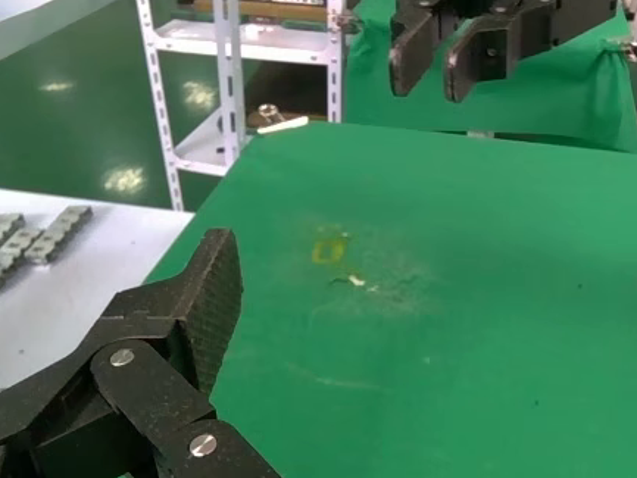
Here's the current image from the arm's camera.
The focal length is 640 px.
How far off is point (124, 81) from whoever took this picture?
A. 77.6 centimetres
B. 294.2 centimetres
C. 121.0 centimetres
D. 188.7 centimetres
B. 294.2 centimetres
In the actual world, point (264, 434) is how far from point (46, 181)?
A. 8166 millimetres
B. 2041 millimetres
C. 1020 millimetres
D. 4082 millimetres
B. 2041 millimetres
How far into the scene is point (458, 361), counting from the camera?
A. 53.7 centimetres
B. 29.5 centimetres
A. 53.7 centimetres
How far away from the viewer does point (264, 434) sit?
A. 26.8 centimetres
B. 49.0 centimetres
B. 49.0 centimetres
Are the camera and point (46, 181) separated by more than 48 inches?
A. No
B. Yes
B. Yes
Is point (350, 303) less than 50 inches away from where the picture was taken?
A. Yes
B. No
A. Yes
